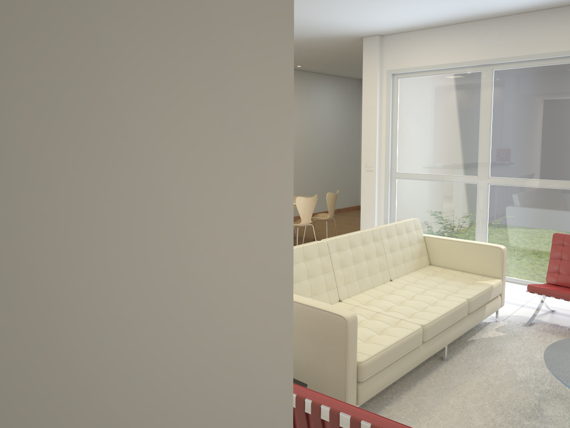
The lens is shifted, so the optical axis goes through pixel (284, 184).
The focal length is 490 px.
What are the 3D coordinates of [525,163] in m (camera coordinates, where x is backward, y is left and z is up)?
(-5.83, -2.85, 0.25)

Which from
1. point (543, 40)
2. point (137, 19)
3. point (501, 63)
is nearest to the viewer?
point (137, 19)

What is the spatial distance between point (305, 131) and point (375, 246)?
6.43 m

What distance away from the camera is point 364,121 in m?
7.12

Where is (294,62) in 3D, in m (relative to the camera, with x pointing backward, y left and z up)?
(-9.33, -0.18, 2.32)

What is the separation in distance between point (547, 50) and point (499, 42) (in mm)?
550

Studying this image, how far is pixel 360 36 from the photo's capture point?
701 cm

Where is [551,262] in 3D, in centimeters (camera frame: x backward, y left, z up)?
(-487, -264, -77)

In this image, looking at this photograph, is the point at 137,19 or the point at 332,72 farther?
the point at 332,72

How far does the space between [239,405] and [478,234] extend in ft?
21.4

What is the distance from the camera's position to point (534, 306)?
5.15 meters

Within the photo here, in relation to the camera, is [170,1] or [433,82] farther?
[433,82]

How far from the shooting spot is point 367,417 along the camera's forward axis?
165 cm

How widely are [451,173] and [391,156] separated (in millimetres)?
914

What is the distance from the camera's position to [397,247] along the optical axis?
472 centimetres

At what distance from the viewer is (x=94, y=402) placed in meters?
0.18

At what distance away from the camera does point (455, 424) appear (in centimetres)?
300

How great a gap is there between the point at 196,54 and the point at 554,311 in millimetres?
5693

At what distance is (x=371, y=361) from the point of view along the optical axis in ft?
9.69

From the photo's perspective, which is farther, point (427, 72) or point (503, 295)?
point (427, 72)

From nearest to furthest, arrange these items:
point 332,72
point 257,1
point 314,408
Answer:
point 257,1
point 314,408
point 332,72

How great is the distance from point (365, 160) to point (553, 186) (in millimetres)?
2468

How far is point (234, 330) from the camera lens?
0.23 m
